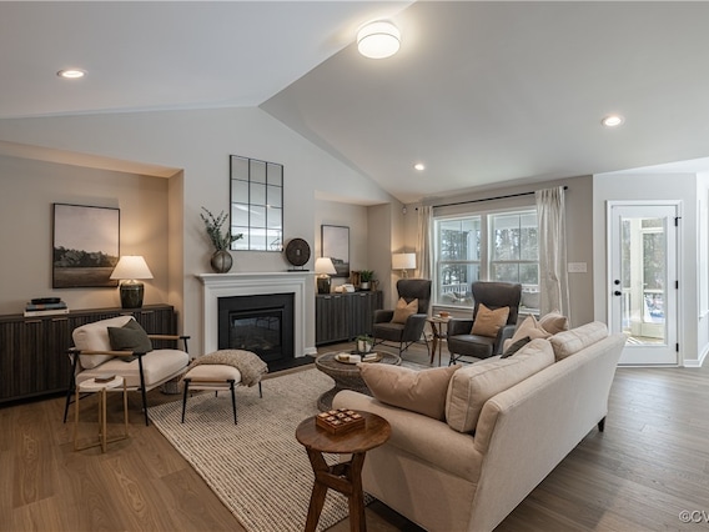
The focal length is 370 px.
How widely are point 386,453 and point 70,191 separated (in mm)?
4354

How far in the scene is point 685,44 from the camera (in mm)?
2807

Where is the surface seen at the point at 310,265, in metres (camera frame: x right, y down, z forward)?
(-0.67, -0.01, 5.64)

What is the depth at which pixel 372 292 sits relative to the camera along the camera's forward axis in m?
6.65

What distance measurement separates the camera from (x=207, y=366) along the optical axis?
128 inches

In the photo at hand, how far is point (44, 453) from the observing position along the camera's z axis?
8.63 feet

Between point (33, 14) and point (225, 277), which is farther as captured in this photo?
point (225, 277)

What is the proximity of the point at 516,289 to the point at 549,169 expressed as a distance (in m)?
1.68

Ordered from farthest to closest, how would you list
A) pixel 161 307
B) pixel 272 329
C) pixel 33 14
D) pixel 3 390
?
pixel 272 329, pixel 161 307, pixel 3 390, pixel 33 14

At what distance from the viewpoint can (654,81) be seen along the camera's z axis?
3214 millimetres

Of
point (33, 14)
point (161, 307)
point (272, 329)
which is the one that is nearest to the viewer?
point (33, 14)

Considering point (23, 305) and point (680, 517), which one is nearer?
point (680, 517)

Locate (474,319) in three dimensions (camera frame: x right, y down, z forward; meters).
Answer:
(1.57, 0.69, 4.85)

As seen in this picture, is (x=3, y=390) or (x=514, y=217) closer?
(x=3, y=390)

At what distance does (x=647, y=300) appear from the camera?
4879 millimetres

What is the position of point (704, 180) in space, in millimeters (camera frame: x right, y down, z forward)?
(4827, -1179, 5100)

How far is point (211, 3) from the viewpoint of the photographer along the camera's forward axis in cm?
203

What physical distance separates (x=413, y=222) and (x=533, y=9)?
4342mm

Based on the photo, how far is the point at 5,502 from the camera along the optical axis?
2.09 m

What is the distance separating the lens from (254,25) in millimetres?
2417

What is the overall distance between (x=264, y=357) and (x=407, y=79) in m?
3.80

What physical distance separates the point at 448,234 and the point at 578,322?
250cm

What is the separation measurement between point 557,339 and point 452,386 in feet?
3.39
